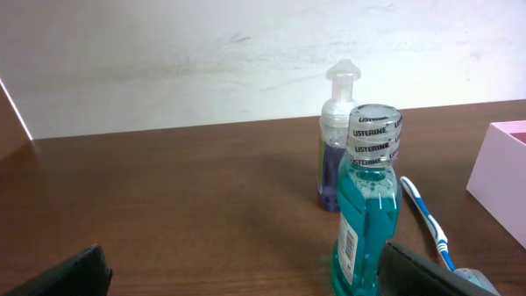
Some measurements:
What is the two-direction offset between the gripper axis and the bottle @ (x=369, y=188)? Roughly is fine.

right by 8 centimetres, then down by 3 centimetres

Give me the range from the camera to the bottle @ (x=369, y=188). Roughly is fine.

approx. 18 centimetres

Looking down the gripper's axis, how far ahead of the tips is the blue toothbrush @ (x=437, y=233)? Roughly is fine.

approx. 16 centimetres

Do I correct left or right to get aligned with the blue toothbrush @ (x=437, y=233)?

right

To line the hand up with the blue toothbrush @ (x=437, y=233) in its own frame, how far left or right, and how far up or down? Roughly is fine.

right by 20 centimetres, then down by 13 centimetres

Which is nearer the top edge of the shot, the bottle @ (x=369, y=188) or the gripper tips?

the bottle @ (x=369, y=188)

